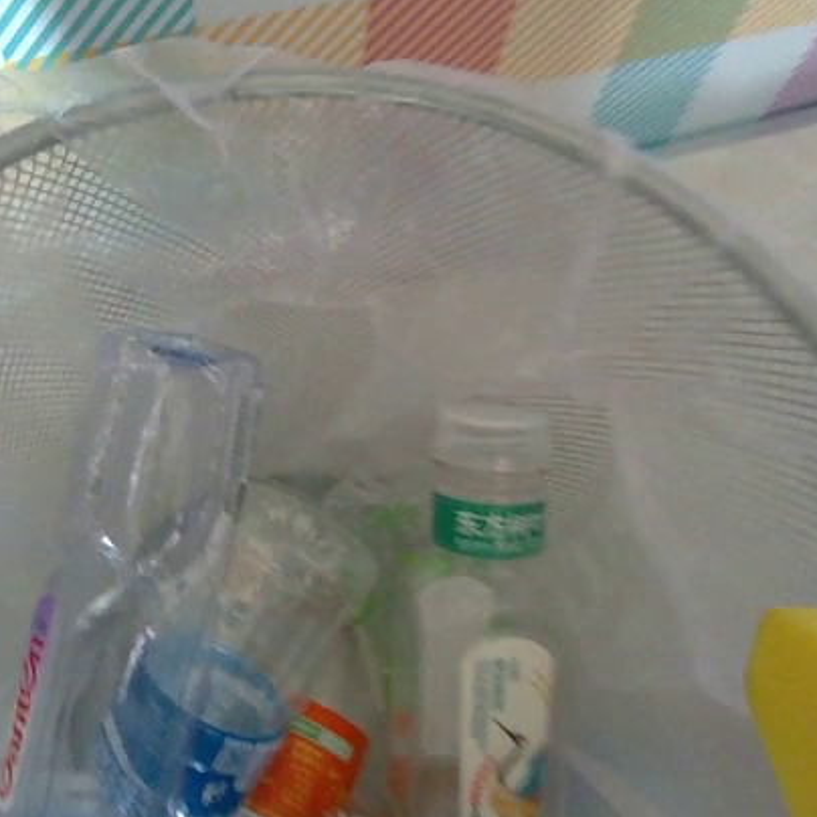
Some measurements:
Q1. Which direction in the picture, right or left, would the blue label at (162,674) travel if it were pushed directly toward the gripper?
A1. right

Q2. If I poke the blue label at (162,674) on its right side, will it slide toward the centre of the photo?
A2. no

